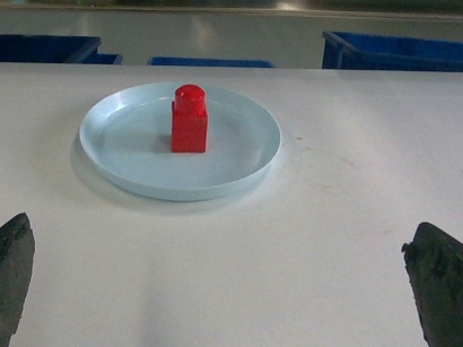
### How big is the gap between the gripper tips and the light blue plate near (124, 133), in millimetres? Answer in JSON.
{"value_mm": 333}

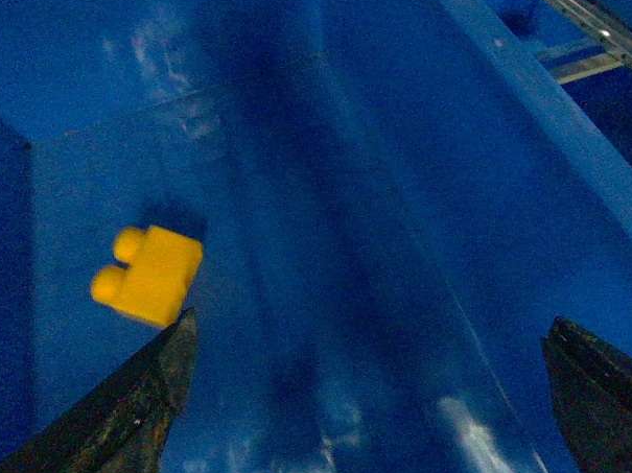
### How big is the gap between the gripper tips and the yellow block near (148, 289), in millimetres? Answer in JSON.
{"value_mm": 206}

